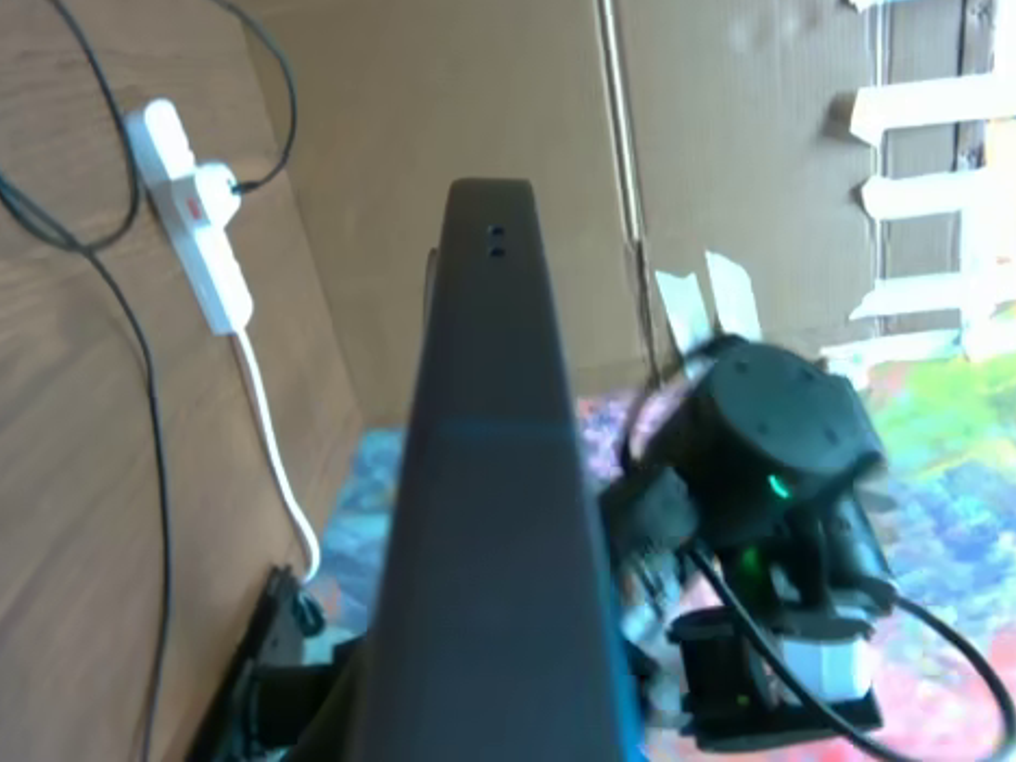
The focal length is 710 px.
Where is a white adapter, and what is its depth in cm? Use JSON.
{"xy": [192, 194], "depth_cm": 58.4}
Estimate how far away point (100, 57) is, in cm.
56.2
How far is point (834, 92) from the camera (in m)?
0.860
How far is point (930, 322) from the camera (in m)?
0.954
